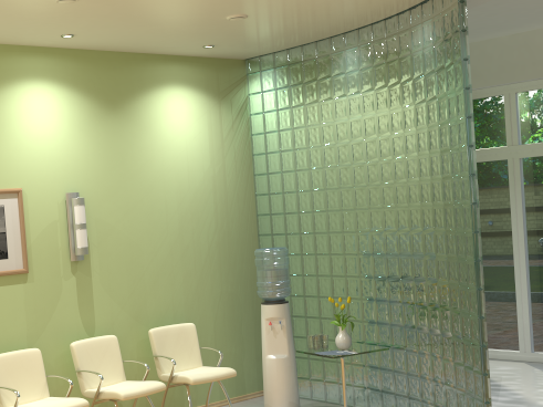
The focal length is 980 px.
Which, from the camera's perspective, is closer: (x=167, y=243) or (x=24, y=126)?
(x=24, y=126)

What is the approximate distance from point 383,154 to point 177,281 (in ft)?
7.36

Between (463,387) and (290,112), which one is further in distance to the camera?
(290,112)

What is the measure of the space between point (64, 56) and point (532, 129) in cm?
510

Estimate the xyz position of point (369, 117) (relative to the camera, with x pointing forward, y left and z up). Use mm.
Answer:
(8490, -836, 729)

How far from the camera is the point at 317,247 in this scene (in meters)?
9.19

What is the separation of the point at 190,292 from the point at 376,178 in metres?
2.07

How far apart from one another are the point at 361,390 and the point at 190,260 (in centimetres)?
197

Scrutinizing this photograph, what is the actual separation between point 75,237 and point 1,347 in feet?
3.63

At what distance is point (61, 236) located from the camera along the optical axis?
8173 millimetres

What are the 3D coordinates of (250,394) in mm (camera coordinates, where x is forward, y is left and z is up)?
(9620, 208, -1884)

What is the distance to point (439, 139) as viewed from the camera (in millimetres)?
7509

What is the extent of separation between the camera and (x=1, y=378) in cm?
746

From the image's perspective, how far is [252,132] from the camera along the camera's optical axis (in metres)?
9.78

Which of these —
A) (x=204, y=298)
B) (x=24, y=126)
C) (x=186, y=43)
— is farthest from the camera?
(x=204, y=298)

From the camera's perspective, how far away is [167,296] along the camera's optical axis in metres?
8.96

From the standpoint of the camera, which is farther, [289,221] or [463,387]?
[289,221]

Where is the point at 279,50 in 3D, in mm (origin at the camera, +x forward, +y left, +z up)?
(9396, -69, 1450)

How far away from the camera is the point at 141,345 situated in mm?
8705

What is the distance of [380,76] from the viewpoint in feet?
27.3

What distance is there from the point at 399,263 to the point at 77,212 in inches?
107

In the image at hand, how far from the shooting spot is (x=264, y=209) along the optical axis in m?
9.72

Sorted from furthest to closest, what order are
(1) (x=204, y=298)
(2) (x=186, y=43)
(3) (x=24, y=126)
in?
(1) (x=204, y=298)
(2) (x=186, y=43)
(3) (x=24, y=126)
